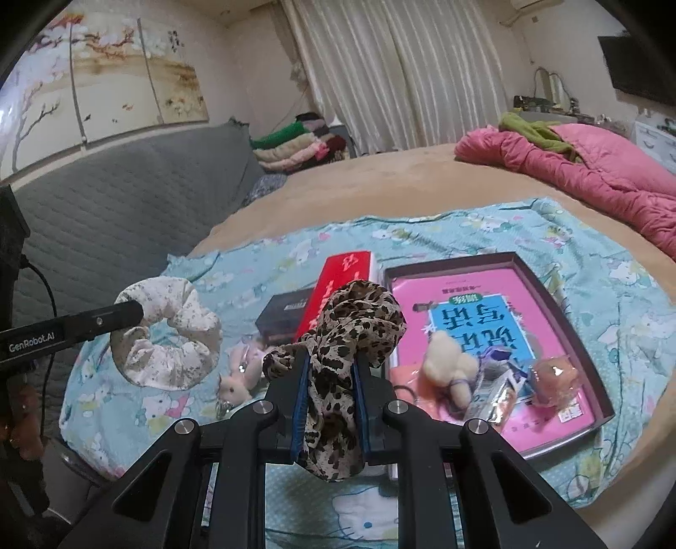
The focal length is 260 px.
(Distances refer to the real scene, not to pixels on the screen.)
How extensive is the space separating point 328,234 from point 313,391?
58.3 centimetres

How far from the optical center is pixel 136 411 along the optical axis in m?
0.301

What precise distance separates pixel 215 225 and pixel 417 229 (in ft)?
3.238

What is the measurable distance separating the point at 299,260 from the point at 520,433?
532 mm

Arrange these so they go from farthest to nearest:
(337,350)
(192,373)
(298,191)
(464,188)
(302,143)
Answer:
1. (302,143)
2. (298,191)
3. (464,188)
4. (192,373)
5. (337,350)

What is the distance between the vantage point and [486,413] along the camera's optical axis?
0.163 metres

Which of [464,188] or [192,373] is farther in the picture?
[464,188]

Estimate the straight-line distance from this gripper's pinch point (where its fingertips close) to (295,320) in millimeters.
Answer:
193

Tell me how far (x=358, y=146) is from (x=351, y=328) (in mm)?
2888

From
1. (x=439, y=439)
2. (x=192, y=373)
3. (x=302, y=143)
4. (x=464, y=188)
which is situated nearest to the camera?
(x=439, y=439)

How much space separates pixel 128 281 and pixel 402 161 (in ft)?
4.479

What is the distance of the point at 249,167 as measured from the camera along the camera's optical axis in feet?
5.225

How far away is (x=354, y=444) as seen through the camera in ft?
0.302

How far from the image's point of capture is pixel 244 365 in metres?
0.309

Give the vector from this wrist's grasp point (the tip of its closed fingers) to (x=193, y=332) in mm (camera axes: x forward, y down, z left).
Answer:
(53, -3, 111)

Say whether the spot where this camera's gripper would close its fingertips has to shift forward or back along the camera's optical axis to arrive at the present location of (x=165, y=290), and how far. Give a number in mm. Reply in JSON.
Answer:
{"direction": "forward", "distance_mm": 53}

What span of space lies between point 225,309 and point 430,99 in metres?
2.932

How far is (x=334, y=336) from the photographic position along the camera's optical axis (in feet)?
0.374

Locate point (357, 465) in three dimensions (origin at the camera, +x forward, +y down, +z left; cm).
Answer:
(8.9, 7.2, -1.0)

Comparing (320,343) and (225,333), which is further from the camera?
(225,333)

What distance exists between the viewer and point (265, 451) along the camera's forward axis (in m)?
0.064

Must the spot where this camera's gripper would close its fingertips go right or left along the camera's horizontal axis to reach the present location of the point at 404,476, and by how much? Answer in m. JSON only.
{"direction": "right", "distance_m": 0.017}

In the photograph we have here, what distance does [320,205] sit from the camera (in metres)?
0.883

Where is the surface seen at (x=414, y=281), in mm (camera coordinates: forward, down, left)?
(388, -11, -125)

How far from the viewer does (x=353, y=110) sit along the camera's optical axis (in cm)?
229.1

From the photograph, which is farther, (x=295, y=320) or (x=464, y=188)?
(x=464, y=188)

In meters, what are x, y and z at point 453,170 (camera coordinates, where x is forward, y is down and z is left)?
(0.904, -0.481, -0.491)
